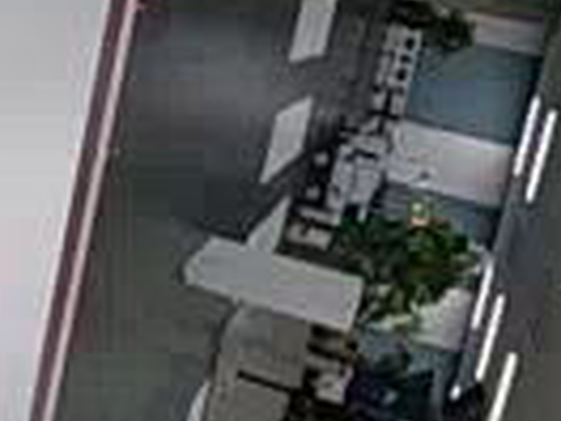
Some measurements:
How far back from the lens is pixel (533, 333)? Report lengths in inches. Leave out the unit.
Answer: 375.8
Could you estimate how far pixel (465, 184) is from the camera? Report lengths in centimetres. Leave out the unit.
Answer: 1387.9
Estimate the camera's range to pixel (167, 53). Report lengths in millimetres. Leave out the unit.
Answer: 3631
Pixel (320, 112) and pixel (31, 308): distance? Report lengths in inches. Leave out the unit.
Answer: 334.9
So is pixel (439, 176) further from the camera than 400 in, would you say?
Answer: yes
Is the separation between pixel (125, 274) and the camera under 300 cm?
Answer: no
